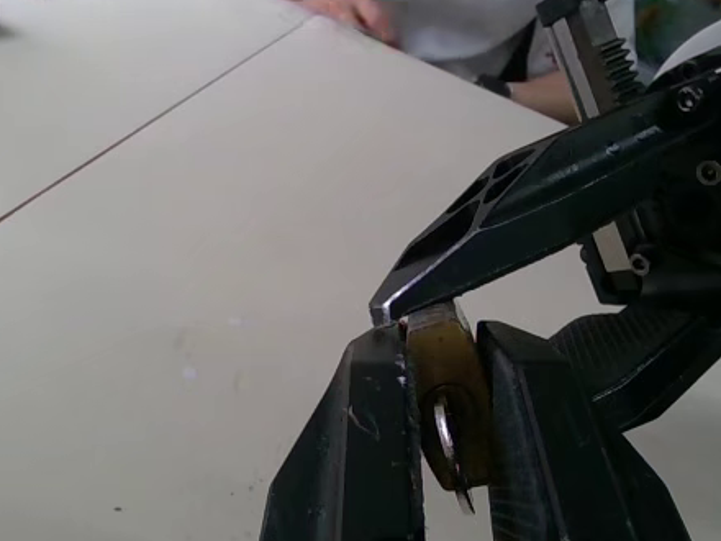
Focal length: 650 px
* **farther of the spot at pixel (657, 284) and the spot at pixel (621, 148):** The spot at pixel (657, 284).
* **nearer the camera, the spot at pixel (479, 41) or the key at (449, 451):** The key at (449, 451).
* **the spot at pixel (479, 41) to the spot at pixel (516, 369) straight line:** 0.76 meters.
* **the spot at pixel (528, 358) depth from viewpoint:** 0.08 meters.
* **the spot at pixel (621, 148) to the key at (449, 451) straight line:** 0.06 meters.
* **the spot at pixel (516, 369) depth from viewpoint:** 0.08 meters.
* **the spot at pixel (657, 284) distance from the spot at pixel (528, 358):** 0.07 meters.
